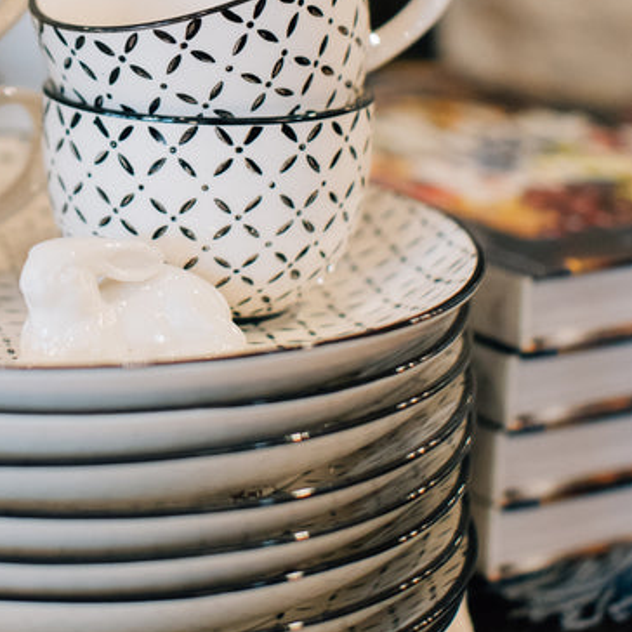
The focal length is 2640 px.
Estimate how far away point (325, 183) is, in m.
0.647
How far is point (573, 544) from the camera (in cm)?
73.2
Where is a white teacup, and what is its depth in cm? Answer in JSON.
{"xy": [235, 4], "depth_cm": 63.1}
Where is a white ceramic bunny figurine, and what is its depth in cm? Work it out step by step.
Location: (118, 306)
Edge pixels: (23, 290), (240, 329)
Span in pixels = √((240 - 23)² + (329 - 290)²) = 220 px
True span ≈ 5.2 cm
Distance = focal length × true span / span in pixels = 2640 × 5.2 / 220 = 62.4 cm
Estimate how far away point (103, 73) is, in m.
0.644
